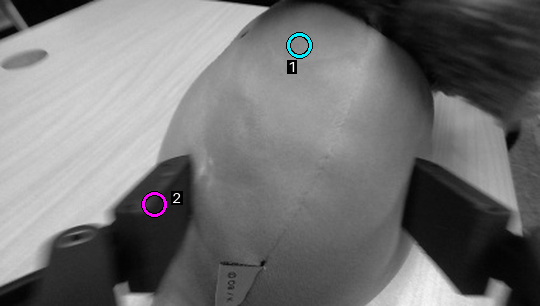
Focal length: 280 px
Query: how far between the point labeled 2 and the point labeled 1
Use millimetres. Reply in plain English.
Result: Close to 57 mm.
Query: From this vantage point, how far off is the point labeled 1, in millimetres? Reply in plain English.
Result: The depth is 78 mm.
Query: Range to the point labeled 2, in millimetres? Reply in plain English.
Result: Looks like 62 mm.
